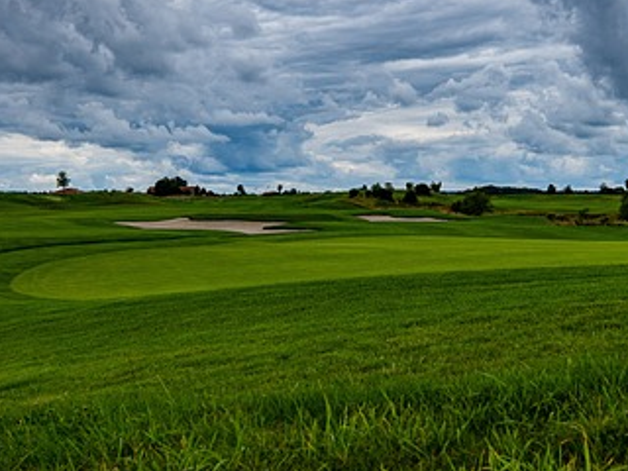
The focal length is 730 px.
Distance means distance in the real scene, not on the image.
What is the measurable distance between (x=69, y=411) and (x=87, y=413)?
34cm

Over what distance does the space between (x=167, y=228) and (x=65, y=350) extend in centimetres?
4956

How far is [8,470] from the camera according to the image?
423cm

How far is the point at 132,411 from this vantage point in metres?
5.21

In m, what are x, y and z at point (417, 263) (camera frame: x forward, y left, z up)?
(27.55, -3.96, -1.09)

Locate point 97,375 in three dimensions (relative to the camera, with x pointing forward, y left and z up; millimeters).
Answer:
(10312, 2871, -1880)

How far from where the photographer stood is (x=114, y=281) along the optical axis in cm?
3049

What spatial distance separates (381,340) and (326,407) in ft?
19.6

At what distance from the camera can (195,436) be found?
4152 millimetres

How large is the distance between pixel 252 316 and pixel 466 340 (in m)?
7.15

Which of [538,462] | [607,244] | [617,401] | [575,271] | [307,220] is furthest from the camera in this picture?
[307,220]

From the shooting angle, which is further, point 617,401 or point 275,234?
point 275,234

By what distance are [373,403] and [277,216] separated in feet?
248

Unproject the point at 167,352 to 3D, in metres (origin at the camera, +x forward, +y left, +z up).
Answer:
(11.95, 2.26, -1.84)

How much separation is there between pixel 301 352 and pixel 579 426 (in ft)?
22.3

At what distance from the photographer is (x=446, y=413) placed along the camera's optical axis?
13.4 ft

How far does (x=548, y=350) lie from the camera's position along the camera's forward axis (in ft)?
27.1

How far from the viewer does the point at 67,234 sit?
52660mm

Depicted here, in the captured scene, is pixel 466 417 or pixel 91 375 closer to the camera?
pixel 466 417

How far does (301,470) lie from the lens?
356 centimetres

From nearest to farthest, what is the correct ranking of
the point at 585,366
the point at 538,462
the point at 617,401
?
the point at 538,462 → the point at 617,401 → the point at 585,366

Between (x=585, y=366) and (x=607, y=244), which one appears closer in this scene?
(x=585, y=366)

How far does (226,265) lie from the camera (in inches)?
1284
